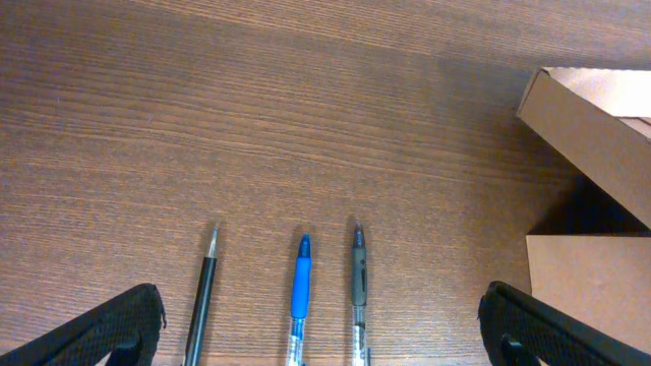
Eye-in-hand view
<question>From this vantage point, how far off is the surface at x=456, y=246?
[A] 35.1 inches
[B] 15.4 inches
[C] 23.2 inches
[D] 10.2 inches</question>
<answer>D</answer>
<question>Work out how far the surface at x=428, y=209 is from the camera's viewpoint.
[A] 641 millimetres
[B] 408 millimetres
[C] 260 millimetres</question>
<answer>C</answer>
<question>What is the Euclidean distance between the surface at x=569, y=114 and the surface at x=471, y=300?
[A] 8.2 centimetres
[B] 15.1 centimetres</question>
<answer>B</answer>
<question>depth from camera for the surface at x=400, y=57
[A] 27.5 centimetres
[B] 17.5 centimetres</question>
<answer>A</answer>
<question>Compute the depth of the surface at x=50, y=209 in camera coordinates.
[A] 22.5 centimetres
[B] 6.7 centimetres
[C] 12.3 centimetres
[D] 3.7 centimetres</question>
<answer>A</answer>
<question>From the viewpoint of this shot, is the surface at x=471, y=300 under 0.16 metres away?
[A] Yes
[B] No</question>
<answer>B</answer>
